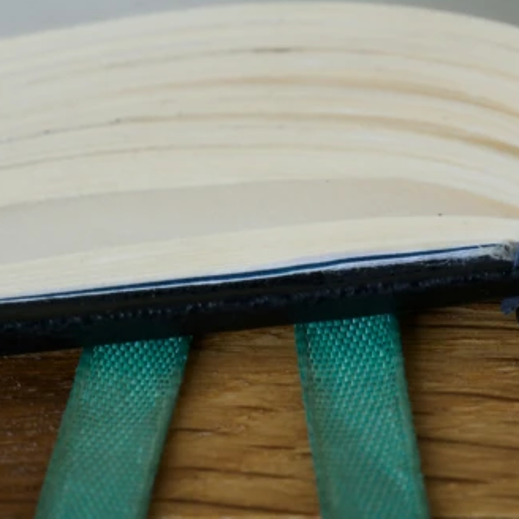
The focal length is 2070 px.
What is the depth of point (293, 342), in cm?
16.5
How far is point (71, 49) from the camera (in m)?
0.152
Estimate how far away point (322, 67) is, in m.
0.153
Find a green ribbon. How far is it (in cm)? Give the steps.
Location: (359, 420)
Endpoints: (340, 322), (378, 515)
Size in the image = √((378 − 340)² + (515 − 322)²) = 197 px
Actual size ≈ 1.5 cm
Distance = focal length × actual size ÷ size in the image = 2070 × 1.5 ÷ 197 = 15.8 cm
